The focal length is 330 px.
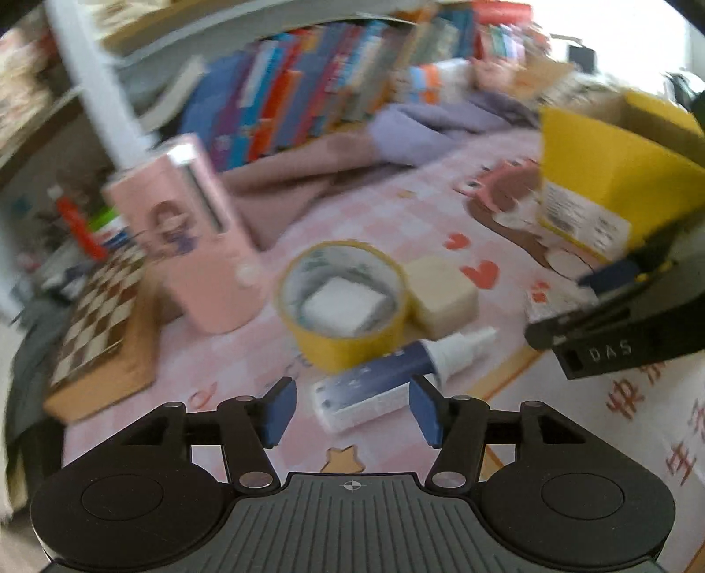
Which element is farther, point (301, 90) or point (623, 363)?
point (301, 90)

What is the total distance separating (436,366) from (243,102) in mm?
460

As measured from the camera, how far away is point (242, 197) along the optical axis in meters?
0.355

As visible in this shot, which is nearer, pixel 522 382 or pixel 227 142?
pixel 522 382

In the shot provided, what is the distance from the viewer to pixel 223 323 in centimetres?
27.4

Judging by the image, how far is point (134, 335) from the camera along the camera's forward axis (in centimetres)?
25.9

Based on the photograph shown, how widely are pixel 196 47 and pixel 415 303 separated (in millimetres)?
652

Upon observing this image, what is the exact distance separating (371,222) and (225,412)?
0.937 feet

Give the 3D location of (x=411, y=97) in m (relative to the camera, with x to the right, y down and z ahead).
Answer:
(0.092, -0.329, 0.446)

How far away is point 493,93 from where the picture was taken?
0.447 metres

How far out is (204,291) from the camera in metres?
0.248

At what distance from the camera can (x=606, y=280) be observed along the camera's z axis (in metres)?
0.173

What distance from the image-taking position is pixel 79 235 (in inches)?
13.70

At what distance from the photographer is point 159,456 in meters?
0.061

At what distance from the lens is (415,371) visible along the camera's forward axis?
177mm

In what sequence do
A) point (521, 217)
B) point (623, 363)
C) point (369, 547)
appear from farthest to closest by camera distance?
point (521, 217)
point (623, 363)
point (369, 547)

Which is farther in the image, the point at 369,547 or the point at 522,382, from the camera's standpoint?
the point at 522,382

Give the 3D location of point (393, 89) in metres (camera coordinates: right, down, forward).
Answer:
(0.065, -0.358, 0.464)

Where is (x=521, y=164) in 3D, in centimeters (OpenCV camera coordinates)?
(22.0, -18.3, 36.5)

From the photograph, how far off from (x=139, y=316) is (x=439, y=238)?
1.001 ft

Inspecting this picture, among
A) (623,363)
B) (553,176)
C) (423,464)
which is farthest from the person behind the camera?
(553,176)

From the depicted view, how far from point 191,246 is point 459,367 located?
0.664 feet

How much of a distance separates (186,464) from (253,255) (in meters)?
0.241
